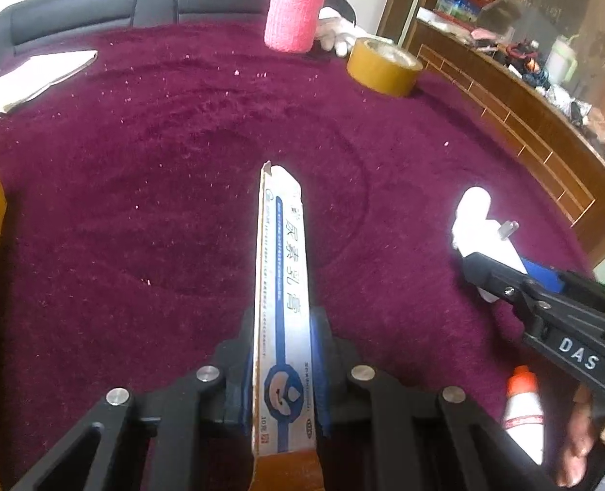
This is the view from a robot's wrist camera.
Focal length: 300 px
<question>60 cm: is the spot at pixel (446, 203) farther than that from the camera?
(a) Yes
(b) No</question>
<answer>b</answer>
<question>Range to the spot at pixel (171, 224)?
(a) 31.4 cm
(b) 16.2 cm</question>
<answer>b</answer>
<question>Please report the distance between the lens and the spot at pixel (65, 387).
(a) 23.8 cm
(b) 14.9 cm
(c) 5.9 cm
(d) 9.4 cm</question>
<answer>d</answer>
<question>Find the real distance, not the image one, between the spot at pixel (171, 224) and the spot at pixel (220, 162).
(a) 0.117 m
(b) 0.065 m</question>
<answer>b</answer>
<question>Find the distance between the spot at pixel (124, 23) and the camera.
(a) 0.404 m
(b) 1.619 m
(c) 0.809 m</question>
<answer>c</answer>
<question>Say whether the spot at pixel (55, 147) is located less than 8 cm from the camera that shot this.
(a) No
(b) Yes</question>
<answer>a</answer>
